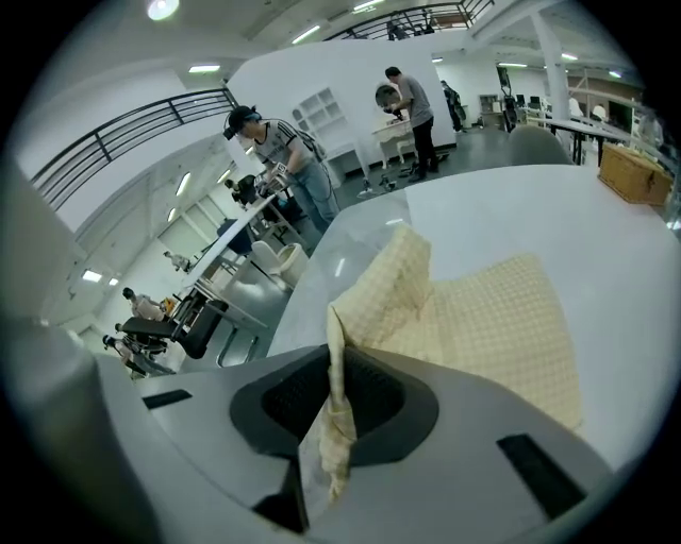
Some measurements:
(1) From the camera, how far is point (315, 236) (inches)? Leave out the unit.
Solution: 84.4
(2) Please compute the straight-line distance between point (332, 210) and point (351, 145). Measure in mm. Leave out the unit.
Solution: 2155
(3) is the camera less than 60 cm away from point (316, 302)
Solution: yes
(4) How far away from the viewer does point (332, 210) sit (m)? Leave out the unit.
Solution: 1.388
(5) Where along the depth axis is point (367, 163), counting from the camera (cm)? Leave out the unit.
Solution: 305.1
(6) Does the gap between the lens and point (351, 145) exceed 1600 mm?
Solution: yes
